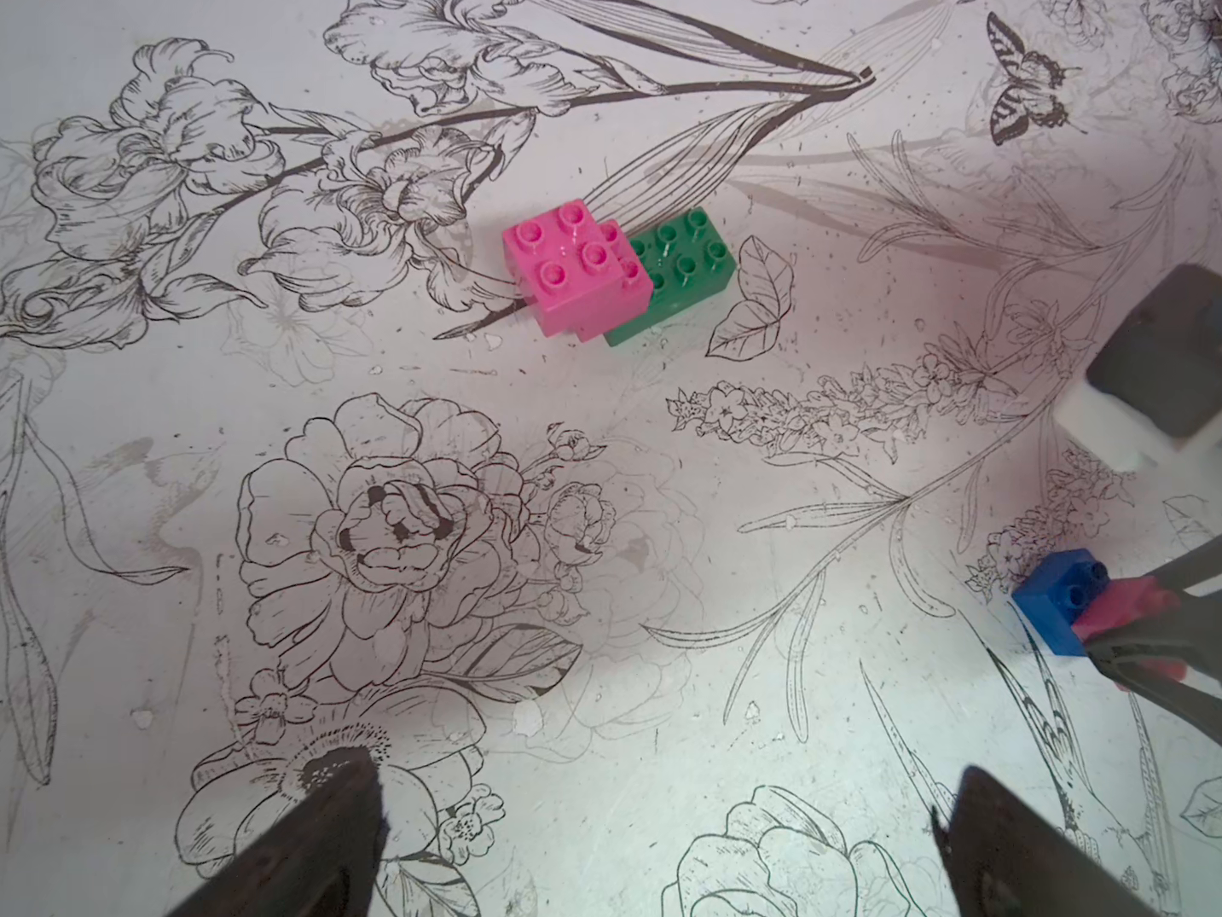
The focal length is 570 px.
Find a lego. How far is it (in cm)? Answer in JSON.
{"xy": [1066, 581], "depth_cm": 24.5}
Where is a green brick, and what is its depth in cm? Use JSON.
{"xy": [686, 254], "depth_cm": 24.6}
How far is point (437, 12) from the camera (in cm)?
27.9
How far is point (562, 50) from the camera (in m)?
0.286
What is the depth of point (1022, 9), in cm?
35.2
